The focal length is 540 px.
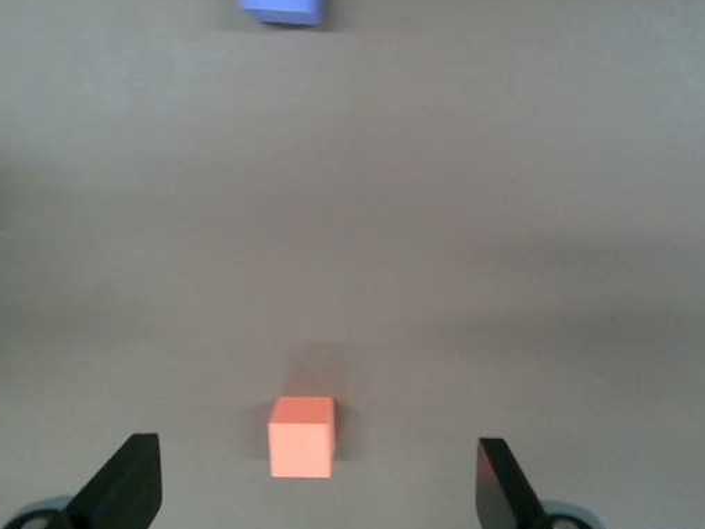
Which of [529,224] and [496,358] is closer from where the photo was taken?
[529,224]

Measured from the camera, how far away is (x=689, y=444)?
60.0 centimetres

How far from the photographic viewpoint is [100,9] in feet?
1.681

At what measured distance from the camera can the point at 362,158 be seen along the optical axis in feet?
1.763

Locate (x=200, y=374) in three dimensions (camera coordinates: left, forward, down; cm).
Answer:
(17.0, 60.5, 12.3)

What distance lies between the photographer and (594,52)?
502 mm

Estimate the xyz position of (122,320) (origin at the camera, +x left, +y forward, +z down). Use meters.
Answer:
(0.252, 0.593, 0.061)

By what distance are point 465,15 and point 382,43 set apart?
82 mm

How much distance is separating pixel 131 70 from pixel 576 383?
569 millimetres

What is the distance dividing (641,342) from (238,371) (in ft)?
1.447

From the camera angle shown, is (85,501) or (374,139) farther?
(374,139)

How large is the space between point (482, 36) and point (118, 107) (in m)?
0.364

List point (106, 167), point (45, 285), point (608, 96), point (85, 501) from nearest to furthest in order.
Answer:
point (85, 501)
point (608, 96)
point (106, 167)
point (45, 285)

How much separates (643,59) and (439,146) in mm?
209

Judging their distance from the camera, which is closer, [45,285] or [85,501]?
[85,501]

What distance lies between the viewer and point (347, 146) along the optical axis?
535 millimetres

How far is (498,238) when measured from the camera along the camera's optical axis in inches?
21.70

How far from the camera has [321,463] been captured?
1.841 ft

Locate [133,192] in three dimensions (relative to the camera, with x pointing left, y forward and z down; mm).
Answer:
(226, 556, -75)

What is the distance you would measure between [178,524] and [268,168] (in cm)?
44.6

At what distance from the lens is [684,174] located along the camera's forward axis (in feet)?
1.727

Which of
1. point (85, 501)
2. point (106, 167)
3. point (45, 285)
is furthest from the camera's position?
point (45, 285)

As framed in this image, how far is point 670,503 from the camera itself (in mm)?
619
